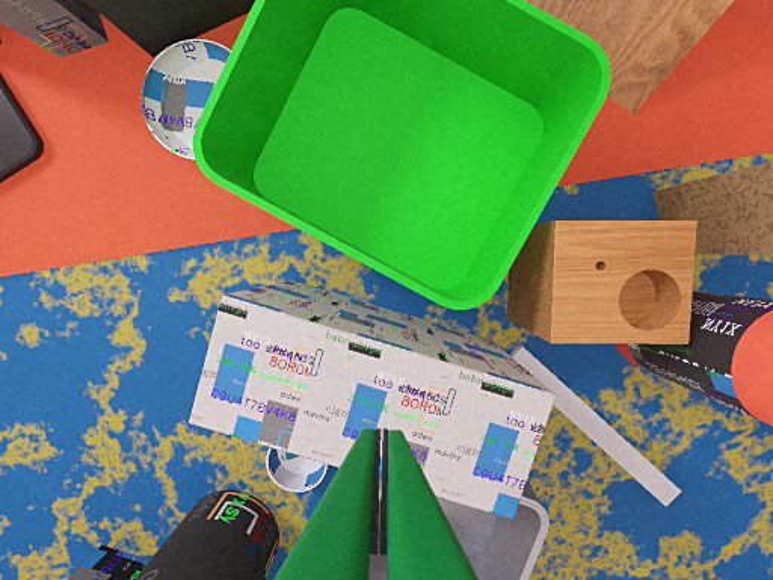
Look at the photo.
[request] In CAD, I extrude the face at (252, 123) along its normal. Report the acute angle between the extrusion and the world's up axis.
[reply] ~90°.
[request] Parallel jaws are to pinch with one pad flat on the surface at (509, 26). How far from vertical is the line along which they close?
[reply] ~90°.
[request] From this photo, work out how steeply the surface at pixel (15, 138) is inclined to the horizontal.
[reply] ~0°.
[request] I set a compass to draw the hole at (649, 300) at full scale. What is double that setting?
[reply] ~1.1 inches.
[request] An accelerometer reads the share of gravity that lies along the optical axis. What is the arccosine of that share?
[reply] ~5°.
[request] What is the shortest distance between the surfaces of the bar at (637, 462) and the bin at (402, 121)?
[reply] ~2.1 inches.
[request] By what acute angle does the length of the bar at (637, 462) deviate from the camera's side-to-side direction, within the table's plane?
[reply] ~42°.
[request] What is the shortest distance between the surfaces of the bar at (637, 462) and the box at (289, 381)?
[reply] ~0.5 inches.
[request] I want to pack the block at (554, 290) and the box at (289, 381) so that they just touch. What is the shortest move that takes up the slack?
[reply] ~0.7 inches.
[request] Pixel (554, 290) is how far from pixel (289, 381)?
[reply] ~4.9 inches.
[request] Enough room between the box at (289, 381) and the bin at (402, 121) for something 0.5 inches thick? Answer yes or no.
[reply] Yes.
